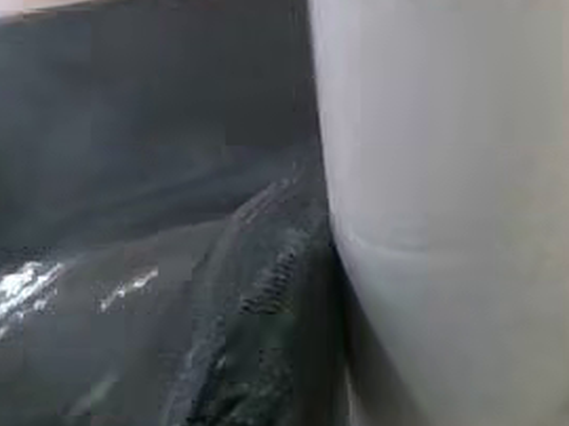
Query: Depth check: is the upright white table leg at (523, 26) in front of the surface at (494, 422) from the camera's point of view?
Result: yep
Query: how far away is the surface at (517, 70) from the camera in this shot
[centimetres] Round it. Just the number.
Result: 6
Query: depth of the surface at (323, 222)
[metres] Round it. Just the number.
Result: 0.08
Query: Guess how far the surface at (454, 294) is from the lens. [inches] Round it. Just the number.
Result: 3
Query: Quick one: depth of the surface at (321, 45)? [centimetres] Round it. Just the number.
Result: 7
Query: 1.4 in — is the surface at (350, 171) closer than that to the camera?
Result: nope
